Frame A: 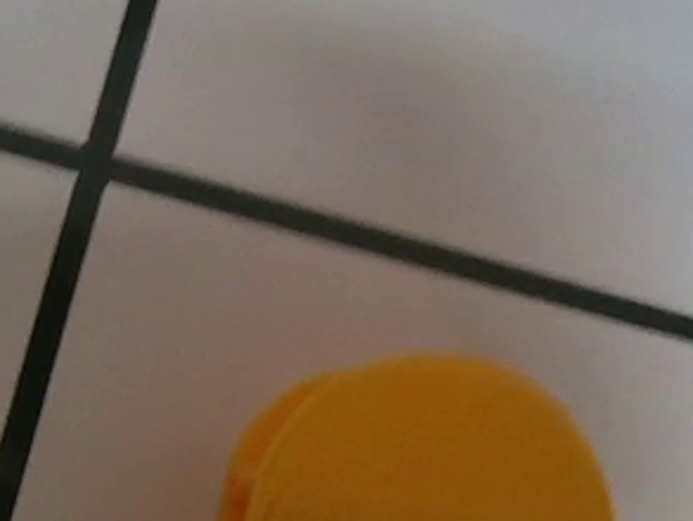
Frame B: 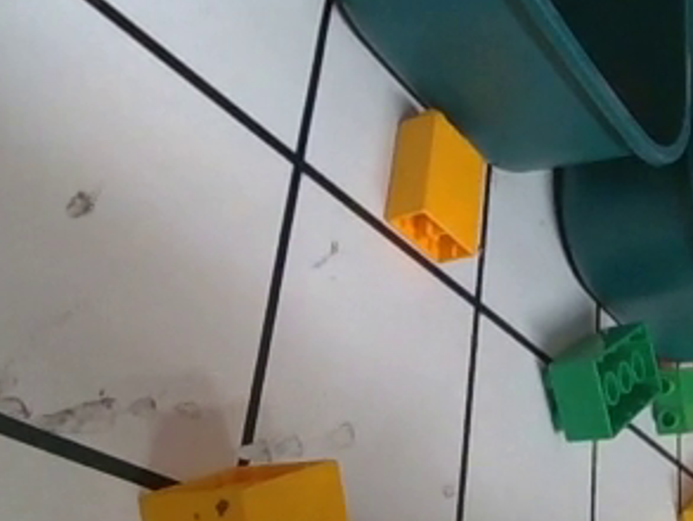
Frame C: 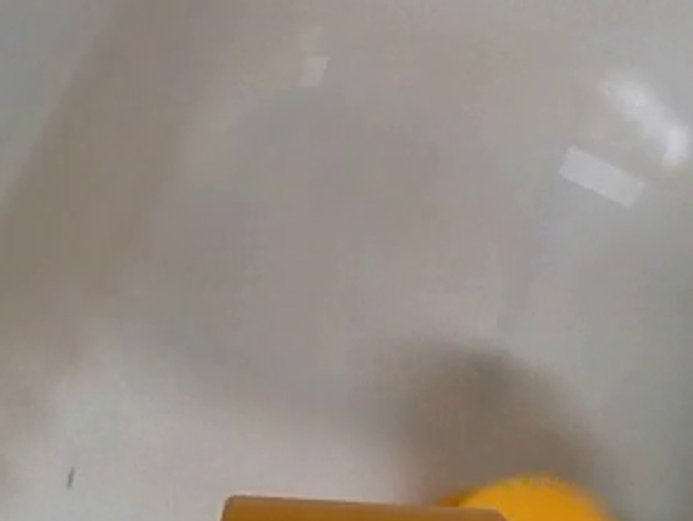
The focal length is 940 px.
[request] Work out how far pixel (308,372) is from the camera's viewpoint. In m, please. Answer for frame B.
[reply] 0.254
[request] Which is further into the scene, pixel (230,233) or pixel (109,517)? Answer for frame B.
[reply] pixel (230,233)
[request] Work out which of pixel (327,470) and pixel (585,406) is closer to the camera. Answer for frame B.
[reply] pixel (327,470)
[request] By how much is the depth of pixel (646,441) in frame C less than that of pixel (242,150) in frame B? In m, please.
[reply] 0.038
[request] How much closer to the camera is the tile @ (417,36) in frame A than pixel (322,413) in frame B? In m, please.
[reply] 0.122
